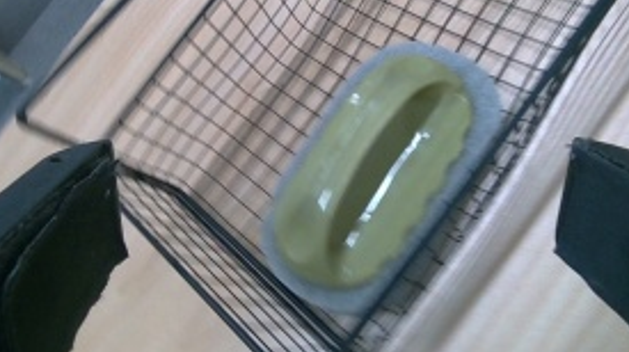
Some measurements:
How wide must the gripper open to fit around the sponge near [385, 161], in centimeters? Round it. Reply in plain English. The physical width of the sponge near [385, 161] comes out to 7 centimeters.
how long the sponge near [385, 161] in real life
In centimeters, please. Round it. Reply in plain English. Along its longest axis, the sponge near [385, 161] measures 13 centimeters.
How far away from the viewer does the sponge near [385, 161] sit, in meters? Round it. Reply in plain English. From where the picture was taken, the sponge near [385, 161] is about 0.21 meters away.
